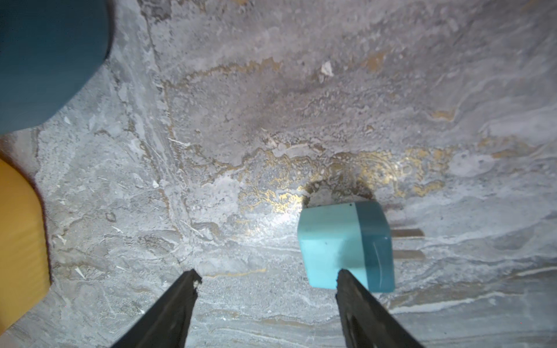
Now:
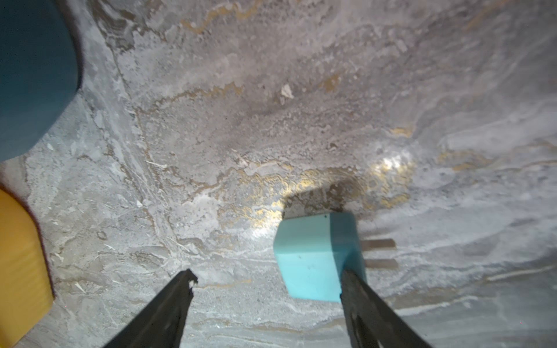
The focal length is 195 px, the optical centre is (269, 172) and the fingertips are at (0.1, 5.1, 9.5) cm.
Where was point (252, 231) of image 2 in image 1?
[273, 216]
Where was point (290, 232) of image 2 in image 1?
[314, 219]
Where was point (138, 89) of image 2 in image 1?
[170, 61]
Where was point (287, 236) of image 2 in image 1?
[310, 223]
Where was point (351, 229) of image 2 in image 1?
[380, 218]
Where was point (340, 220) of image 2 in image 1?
[367, 209]
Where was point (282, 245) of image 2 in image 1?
[306, 231]
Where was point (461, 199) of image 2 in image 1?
[498, 188]
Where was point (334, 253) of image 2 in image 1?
[363, 241]
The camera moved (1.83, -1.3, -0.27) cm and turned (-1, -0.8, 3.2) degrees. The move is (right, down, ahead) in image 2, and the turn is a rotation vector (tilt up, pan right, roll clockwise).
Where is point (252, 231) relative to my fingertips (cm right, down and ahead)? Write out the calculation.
In image 1: (273, 216)
Lens distortion: small
Corrected for the turn = (273, 216) rotated by (1, 0.8, -3.2) degrees = (278, 212)
Shift in x = 278 - 252 = 26 px
Pixels from centre = 278 - 269 = 9 px
Depth = (focal length * move right - pixels from centre * move ahead) / shift = (195 * 1.83 - 9 * (-0.27)) / 26 = (356.85 - (-2.43)) / 26 = 359.28 / 26 = 13.8 cm
Right of the camera ~ -1.2 cm
Down from the camera ~ 3.9 cm
Offset = (right, down, depth) - fingertips = (-1.2, 3.9, 13.8) - (0.1, 5.1, 9.5) = (-1.3, -1.2, 4.3) cm
Between the fingers? no
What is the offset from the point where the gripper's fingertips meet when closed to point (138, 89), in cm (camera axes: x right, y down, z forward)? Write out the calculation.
In image 1: (170, 61)
Lens distortion: small
Corrected for the turn = (170, 61) rotated by (1, 0.8, -3.2) degrees = (166, 63)
Shift in x = 166 - 138 = 28 px
Pixels from centre = 166 - 269 = -103 px
Depth = (focal length * move right - pixels from centre * move ahead) / shift = (195 * 1.83 - (-103) * (-0.27)) / 28 = (356.85 - 27.81) / 28 = 329.04 / 28 = 11.8 cm
Right of the camera ~ -7.9 cm
Down from the camera ~ -4.7 cm
Offset = (right, down, depth) - fingertips = (-7.9, -4.7, 11.8) - (0.1, 5.1, 9.5) = (-8.0, -9.8, 2.3) cm
Between the fingers? no
